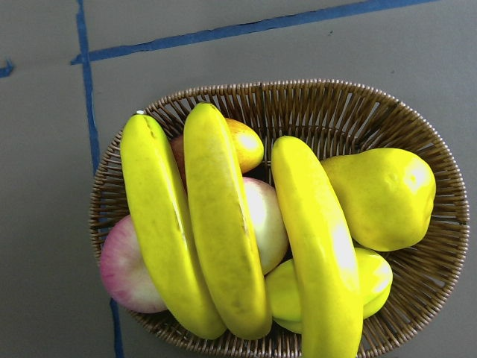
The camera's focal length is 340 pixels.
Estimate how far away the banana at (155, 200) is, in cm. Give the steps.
Real size: about 16.8 cm
Edges: (131, 117), (196, 335)
Apparent size = sqrt((196 - 131)^2 + (335 - 117)^2) = 227 px
Depth = focal length * real size / apparent size = 340 * 16.8 / 227 = 25.2 cm
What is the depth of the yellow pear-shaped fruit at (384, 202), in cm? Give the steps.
Real size: about 7.5 cm
Edges: (373, 149), (394, 250)
Apparent size = sqrt((394 - 373)^2 + (250 - 149)^2) = 103 px
Depth = focal length * real size / apparent size = 340 * 7.5 / 103 = 24.8 cm
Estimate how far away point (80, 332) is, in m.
0.373
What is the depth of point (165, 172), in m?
0.241
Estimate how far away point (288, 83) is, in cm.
27.3
